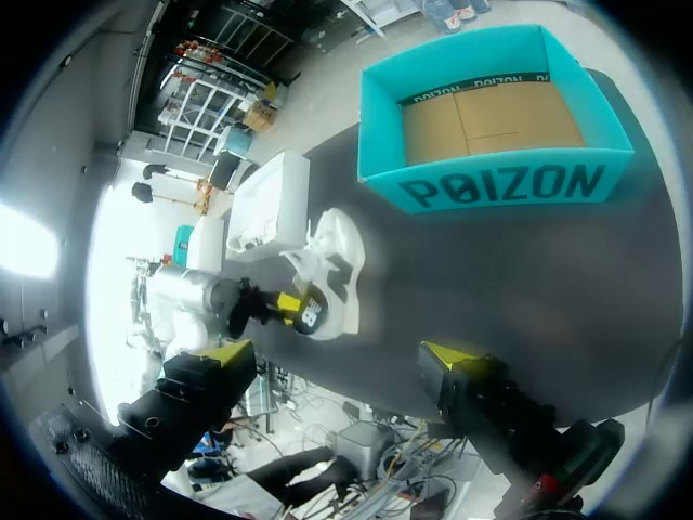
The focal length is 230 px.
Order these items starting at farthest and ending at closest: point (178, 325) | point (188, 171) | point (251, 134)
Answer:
point (188, 171) → point (251, 134) → point (178, 325)

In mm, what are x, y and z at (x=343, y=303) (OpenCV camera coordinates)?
(8, 86, 460)

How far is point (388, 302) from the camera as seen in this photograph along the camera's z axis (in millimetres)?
437

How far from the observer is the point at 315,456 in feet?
3.687

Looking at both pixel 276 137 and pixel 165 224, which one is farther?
pixel 165 224

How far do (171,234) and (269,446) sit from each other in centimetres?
388.9

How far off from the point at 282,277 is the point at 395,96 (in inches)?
23.55

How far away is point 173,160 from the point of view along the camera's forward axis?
3.455 meters

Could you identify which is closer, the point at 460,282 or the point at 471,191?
the point at 471,191

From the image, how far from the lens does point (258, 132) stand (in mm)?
3096

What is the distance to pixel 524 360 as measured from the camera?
0.805 ft

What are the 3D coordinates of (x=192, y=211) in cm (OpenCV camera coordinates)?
(-296.3, -99.5, 383.9)

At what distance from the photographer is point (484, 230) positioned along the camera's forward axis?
1.064 feet

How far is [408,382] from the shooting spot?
379 mm

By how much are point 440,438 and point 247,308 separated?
1080 mm

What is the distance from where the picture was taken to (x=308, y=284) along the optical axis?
42.4 cm

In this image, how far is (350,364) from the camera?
47.9cm

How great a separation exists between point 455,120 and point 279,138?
267.8 centimetres

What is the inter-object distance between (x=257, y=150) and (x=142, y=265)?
2416 millimetres

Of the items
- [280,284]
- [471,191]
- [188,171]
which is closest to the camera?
[471,191]

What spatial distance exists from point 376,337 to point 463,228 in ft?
0.889

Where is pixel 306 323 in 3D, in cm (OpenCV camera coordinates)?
(-6.0, 11.4, 40.9)

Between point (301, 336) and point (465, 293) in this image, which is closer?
point (465, 293)
